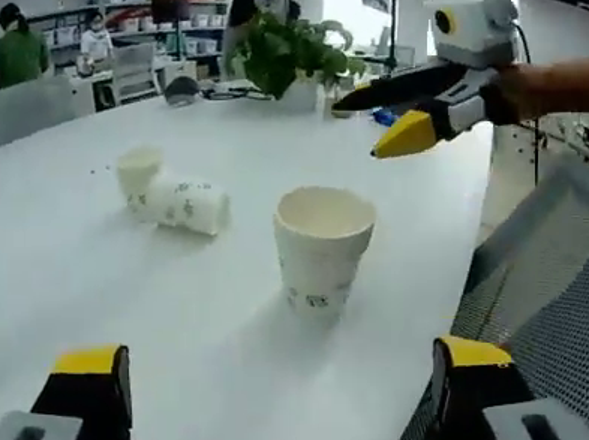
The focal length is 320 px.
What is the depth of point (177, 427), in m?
0.170
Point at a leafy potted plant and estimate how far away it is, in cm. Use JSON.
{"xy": [290, 57], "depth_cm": 78.7}
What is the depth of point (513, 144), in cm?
343.1
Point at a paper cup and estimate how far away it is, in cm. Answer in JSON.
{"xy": [322, 222], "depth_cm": 26.3}
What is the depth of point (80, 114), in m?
2.358
